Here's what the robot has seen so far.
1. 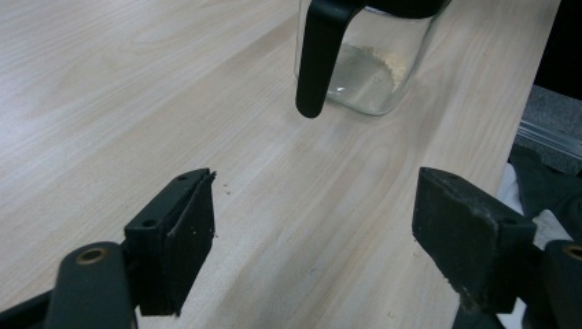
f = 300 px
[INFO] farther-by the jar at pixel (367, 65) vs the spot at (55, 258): 0.09 metres.
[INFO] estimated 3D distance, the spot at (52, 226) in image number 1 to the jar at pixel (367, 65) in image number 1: 0.21 metres.
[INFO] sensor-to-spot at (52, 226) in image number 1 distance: 0.14 metres.
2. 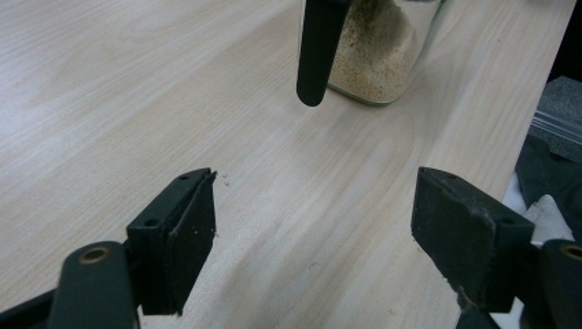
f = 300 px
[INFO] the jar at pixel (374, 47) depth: 0.15 metres.
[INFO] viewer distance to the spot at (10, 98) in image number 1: 0.18 metres.
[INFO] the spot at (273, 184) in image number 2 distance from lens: 0.15 metres.
